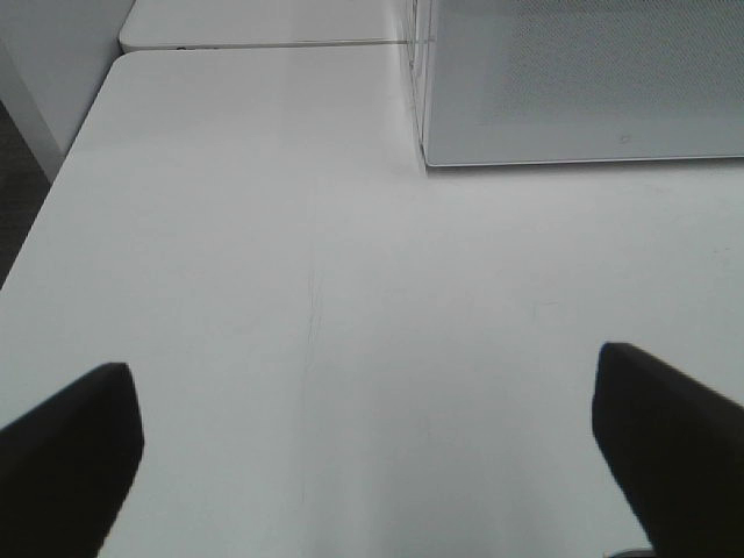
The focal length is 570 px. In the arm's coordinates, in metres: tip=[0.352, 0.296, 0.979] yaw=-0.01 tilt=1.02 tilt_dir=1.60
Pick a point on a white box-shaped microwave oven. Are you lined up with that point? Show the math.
White box-shaped microwave oven: at (523, 80)
Where the gripper would land if lowered straight down: below the image
Gap right in the image ≈ 0.117 m
Gap up in the image ≈ 0.339 m
Image right, in the arm's axes = (cos(yaw), sin(yaw)) = (cos(-0.01), sin(-0.01)) = (1.000, -0.010)
Image up, in the arm's axes = (-sin(yaw), cos(yaw)) = (0.010, 1.000)
Move = gap right × image right + gap up × image up = 0.117 × (1.000, -0.010) + 0.339 × (0.010, 1.000) = (0.120, 0.338) m
Goal = tip + move = (0.352, 0.296) + (0.120, 0.338) = (0.472, 0.634) m
Length of the move = √(0.120² + 0.338²) = 0.359 m
Lined up (within 0.02 m)? 0.359 ≥ 0.02, so no
